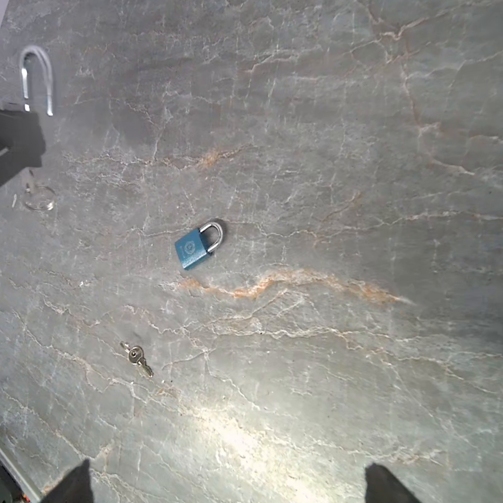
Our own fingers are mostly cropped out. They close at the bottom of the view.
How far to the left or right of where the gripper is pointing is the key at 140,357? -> Left: 7.4 cm.
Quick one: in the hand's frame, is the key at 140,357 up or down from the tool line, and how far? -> Down: 9.5 cm.
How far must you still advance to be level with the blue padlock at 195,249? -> 19.6 cm.
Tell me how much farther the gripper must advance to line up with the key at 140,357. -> 18.1 cm.
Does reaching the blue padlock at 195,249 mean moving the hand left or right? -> Left.
